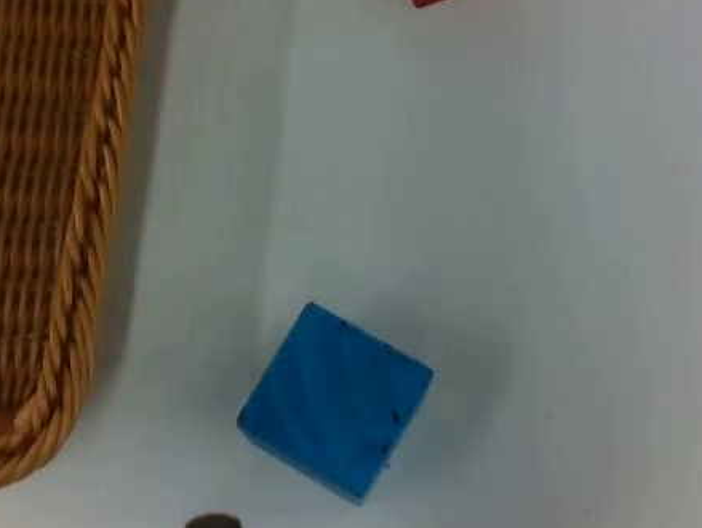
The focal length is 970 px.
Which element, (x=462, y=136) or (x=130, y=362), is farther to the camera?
(x=462, y=136)

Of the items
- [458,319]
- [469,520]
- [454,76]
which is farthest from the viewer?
[454,76]

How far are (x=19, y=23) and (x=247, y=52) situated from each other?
0.312 feet

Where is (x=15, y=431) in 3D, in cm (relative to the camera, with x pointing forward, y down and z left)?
(30.5, 5.4, 10.7)

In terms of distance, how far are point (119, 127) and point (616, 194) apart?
0.195 metres

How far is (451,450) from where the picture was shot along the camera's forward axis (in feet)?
1.198

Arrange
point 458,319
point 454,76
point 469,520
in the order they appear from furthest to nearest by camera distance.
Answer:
point 454,76 → point 458,319 → point 469,520

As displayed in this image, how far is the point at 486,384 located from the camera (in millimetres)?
373

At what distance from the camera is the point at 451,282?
0.386m

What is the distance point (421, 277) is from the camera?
0.386 meters

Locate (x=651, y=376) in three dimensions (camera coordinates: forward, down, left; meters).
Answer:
(0.374, 0.043, -0.112)

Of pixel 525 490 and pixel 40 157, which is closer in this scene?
pixel 525 490

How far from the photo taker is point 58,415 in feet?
1.006

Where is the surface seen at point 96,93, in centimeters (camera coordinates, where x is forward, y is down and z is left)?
(34.4, -6.0, 9.0)

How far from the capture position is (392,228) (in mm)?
393

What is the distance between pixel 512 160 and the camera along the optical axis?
40.2 cm

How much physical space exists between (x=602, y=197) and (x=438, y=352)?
9.0 cm

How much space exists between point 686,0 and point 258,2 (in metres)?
0.178

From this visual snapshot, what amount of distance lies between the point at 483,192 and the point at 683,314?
8.9 cm

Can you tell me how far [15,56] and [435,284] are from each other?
19.7cm

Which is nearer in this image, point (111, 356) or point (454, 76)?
point (111, 356)

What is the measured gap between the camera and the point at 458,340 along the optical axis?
1.241 ft

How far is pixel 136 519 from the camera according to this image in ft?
1.171
